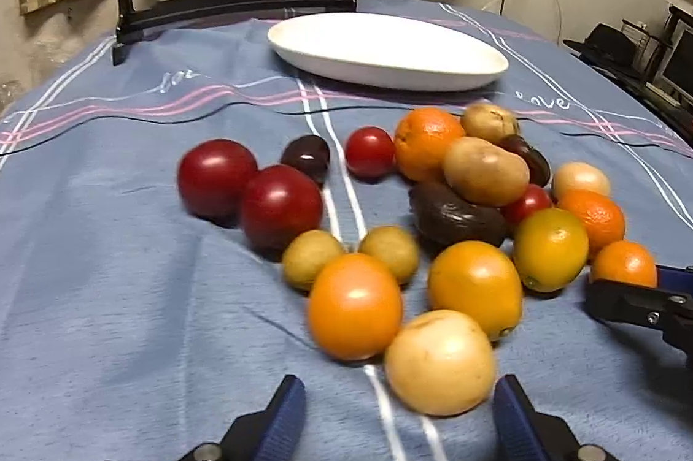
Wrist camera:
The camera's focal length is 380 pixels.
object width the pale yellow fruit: 1.4 inches.
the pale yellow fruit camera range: 4.5 inches.
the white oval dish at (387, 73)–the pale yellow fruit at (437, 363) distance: 9.6 inches.
